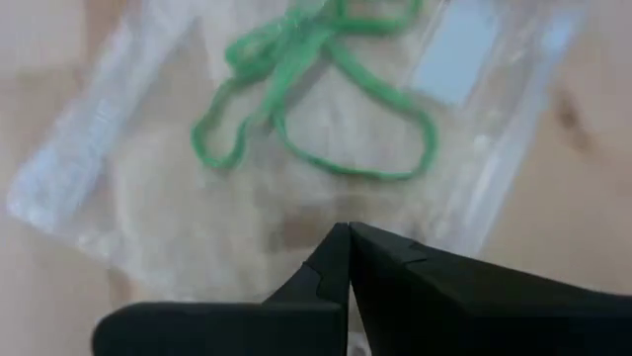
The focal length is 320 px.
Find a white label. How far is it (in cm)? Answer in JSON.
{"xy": [446, 74], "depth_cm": 12.4}
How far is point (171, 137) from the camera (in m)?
0.12
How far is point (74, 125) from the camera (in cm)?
12.2
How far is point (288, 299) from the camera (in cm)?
6.0
